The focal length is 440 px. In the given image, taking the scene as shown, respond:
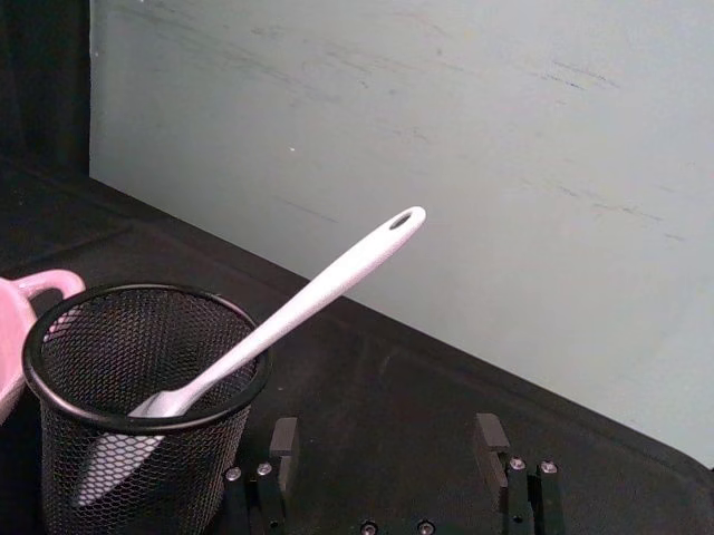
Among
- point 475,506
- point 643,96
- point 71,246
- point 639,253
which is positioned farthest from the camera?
point 639,253

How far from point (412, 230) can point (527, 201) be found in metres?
0.53

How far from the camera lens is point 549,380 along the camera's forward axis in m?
0.76

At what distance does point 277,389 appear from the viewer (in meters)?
0.32

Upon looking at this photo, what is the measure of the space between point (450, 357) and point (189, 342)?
255 mm

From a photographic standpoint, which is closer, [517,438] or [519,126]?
[517,438]

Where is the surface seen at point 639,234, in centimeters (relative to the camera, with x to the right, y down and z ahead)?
(40.6, -4.8, 62.5)

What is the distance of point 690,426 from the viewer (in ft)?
2.34

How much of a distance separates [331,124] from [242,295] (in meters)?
0.40

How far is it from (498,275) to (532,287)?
5.6cm

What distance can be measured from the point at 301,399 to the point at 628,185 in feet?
1.80

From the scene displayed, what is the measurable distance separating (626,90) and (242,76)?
1.851 feet

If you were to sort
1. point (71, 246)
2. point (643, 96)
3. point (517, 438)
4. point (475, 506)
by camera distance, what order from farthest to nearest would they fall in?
point (643, 96) → point (71, 246) → point (517, 438) → point (475, 506)

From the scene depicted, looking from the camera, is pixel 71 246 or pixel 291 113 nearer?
pixel 71 246

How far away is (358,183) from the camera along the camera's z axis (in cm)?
72.2

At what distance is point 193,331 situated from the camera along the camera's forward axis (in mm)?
233

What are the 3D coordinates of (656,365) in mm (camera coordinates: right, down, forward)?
(475, 154, 689)

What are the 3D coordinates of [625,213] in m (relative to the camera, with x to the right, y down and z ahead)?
(0.382, -0.077, 0.620)

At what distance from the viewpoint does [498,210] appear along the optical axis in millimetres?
671

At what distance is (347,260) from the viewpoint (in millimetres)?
188

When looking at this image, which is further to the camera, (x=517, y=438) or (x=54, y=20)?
(x=54, y=20)

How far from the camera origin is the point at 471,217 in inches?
27.07

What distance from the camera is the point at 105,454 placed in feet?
0.54
